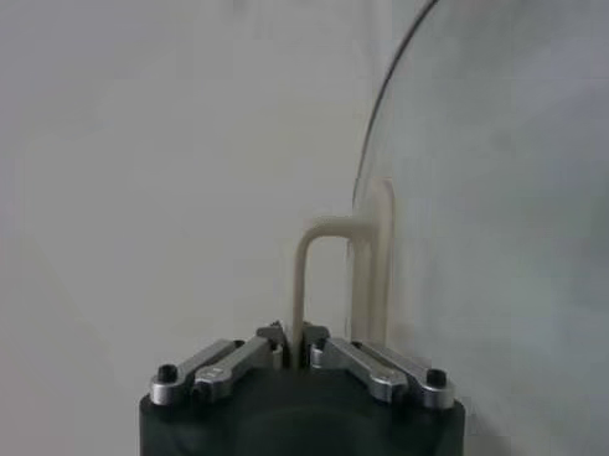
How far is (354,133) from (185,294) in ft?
1.120

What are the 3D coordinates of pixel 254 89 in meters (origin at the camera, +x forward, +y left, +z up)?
(0.578, 0.072, 0.197)

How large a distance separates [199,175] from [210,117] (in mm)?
85

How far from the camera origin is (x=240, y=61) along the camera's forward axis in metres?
0.574

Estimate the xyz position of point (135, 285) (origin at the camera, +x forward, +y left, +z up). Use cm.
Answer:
(59.0, 25.2, -8.6)

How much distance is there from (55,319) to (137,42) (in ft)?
1.397

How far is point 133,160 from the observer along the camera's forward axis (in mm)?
576

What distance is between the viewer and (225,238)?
0.593 metres

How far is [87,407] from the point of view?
1.973ft

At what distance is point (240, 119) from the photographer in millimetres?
581

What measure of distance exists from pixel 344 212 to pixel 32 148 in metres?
0.465

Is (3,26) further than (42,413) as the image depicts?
No

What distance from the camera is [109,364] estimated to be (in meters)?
0.598

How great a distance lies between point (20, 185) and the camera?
569mm

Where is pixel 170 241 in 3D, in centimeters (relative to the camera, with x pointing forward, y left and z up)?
(58.8, 19.8, -1.9)

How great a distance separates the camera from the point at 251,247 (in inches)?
23.51

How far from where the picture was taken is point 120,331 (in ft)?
1.952

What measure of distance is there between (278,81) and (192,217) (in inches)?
9.10

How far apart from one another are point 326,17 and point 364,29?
0.055 metres
